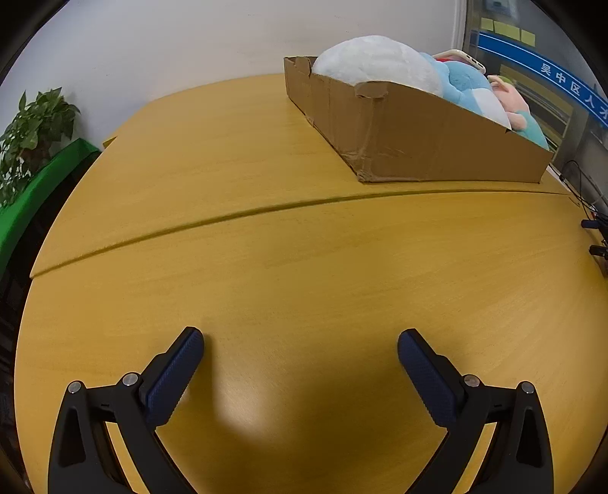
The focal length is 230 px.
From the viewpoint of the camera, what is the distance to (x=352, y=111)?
15.8cm

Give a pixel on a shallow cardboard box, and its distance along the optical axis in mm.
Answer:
(410, 137), 162 mm

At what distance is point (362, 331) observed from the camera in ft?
0.372

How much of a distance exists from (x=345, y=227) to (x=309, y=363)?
9.3 cm

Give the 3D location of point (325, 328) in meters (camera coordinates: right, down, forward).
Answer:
(0.013, 0.034, 0.115)

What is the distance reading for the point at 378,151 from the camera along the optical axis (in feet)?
0.553

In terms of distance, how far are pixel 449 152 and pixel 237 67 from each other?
82.9 cm

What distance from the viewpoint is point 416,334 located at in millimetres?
93

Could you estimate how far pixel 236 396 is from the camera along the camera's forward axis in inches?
3.67

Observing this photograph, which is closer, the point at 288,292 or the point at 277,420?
the point at 277,420

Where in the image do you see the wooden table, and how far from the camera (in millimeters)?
(285, 266), 138 millimeters

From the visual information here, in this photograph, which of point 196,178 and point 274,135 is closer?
point 196,178

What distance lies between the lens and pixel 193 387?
0.094 metres

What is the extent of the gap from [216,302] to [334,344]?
6.8 cm

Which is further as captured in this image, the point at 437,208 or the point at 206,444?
the point at 437,208

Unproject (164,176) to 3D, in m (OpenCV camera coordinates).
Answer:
(-0.142, -0.090, 0.205)

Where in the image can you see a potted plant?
(34, 129)

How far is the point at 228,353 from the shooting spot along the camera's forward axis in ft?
0.349

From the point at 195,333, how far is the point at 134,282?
0.074 meters

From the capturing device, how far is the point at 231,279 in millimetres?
133
